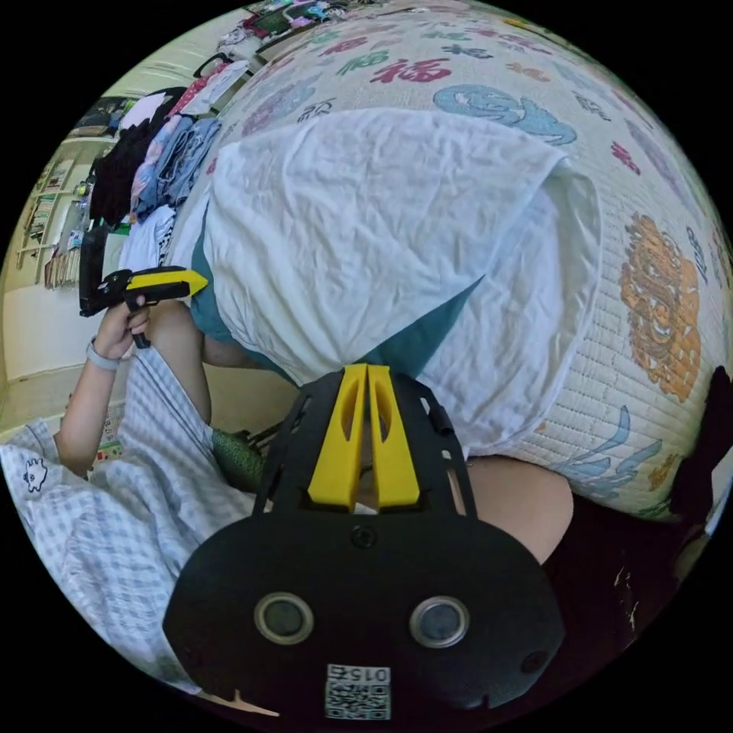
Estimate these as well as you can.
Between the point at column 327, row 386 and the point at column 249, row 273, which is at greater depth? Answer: The point at column 249, row 273
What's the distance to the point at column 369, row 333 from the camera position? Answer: 14.3 cm
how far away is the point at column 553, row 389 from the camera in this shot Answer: 10.3 cm
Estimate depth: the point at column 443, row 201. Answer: 10.7 cm
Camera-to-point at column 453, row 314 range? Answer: 12.5 cm
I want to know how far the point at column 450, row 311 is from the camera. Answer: 12.5 cm
